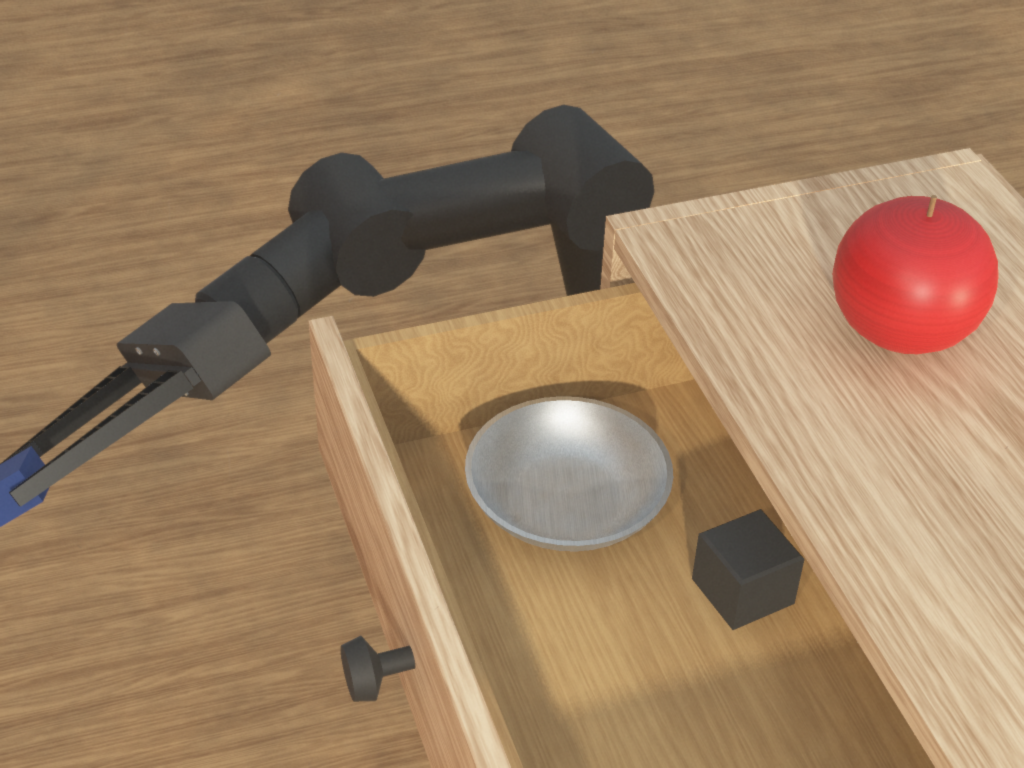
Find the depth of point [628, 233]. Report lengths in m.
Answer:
roughly 0.799 metres
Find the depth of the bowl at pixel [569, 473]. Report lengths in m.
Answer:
roughly 0.809 metres
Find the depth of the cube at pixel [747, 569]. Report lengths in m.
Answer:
roughly 0.724 metres
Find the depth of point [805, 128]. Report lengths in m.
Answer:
roughly 1.820 metres
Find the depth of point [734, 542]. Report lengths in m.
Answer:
roughly 0.736 metres
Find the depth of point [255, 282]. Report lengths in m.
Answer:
roughly 0.969 metres
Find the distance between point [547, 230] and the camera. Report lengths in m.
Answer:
roughly 1.668 metres
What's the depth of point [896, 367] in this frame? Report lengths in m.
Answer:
roughly 0.730 metres
